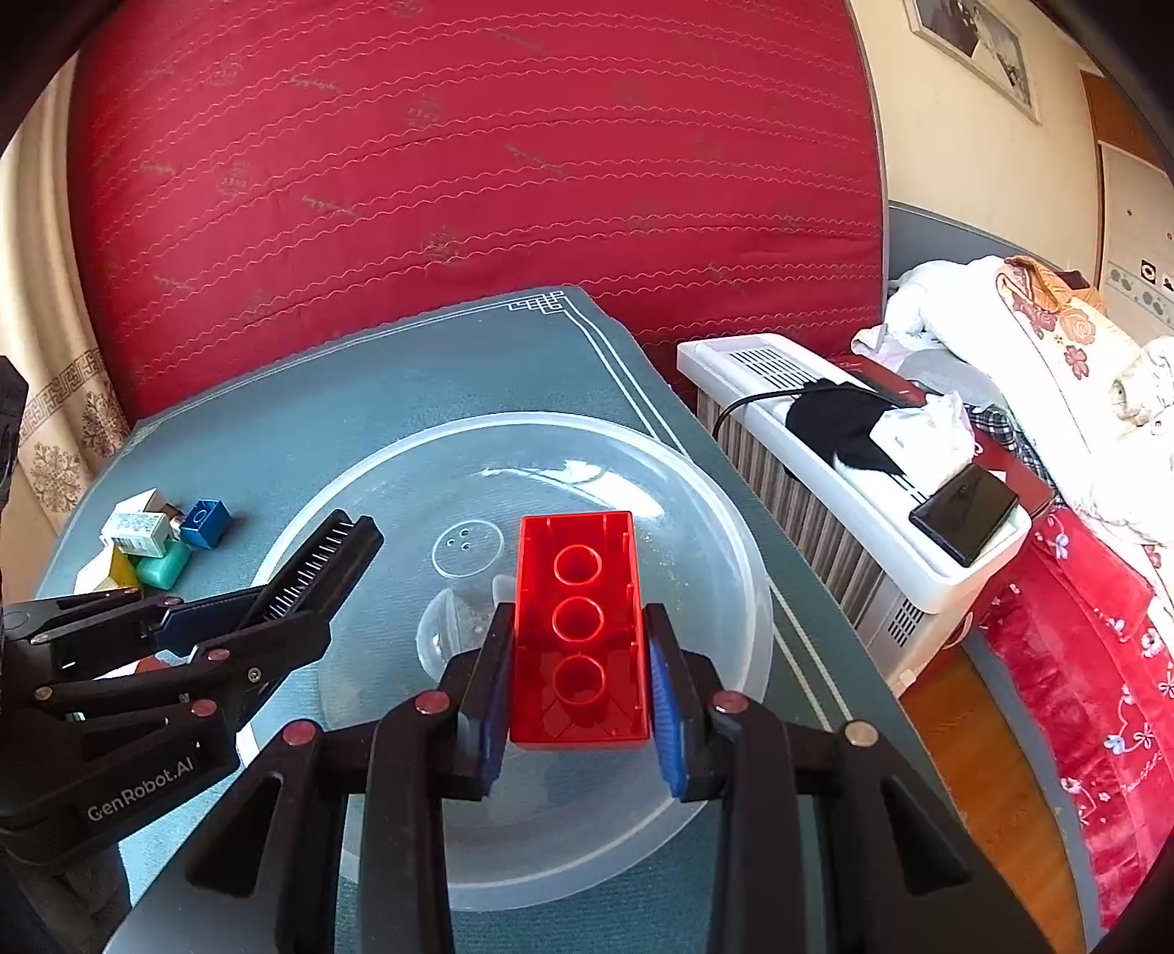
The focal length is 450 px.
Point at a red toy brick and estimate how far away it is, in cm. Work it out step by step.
Pixel: (580, 674)
Edges: (515, 633), (642, 628)
Span in the image = sqrt((642 - 515)^2 + (633 - 628)^2) = 127 px
Real span: about 3.2 cm
Depth = focal length * real span / span in the image = 450 * 3.2 / 127 = 11.3 cm
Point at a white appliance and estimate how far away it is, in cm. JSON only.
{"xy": [890, 561], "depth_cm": 32.6}
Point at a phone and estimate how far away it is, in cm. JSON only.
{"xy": [963, 498], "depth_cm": 31.7}
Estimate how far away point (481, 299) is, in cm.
56.7
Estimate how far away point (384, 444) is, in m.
0.313
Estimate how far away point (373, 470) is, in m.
0.224
